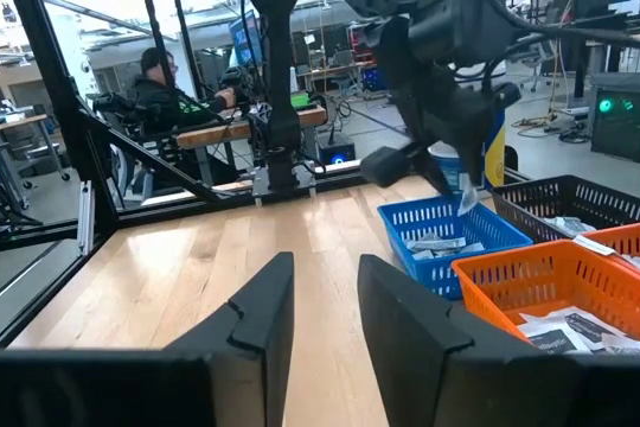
Measured from the fingertips in the gripper frame, the white packet seen at [550, 336] lies 19.8 cm to the right, 14.4 cm down and 15.8 cm forward.
The horizontal offset in the image from the tool tip to the orange bin seen at [537, 279] is 22.3 cm to the right.
The remaining forward travel before the fingers are even with the orange bin seen at [537, 279] is 22.3 cm.
The blue bin seen at [414, 218] sits 50.6 cm from the camera.
To bring the tool in line with the blue bin seen at [414, 218], nudge it right.
